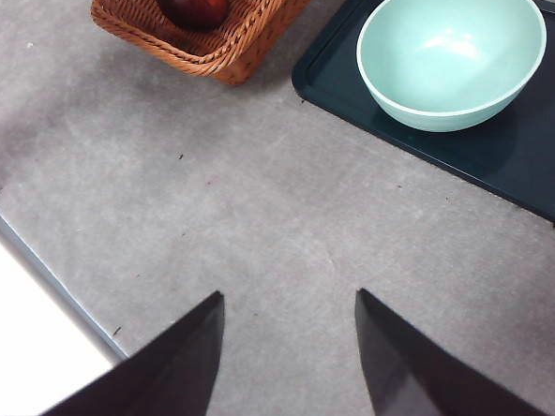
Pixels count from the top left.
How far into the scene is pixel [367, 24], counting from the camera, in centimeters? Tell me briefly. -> The distance from the camera to pixel [367, 24] is 30.7 centimeters.
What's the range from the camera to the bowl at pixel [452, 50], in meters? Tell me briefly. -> The camera is separated from the bowl at pixel [452, 50] by 0.338 meters.
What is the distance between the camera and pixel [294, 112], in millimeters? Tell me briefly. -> From the viewpoint of this photo, pixel [294, 112] is 372 millimeters away.
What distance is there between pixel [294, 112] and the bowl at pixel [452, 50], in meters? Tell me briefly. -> From pixel [294, 112] to the bowl at pixel [452, 50] it is 0.137 meters.
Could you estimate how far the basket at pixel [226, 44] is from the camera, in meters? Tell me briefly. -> The distance from the camera to the basket at pixel [226, 44] is 0.340 meters.
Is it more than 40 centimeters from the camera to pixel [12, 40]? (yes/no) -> Yes
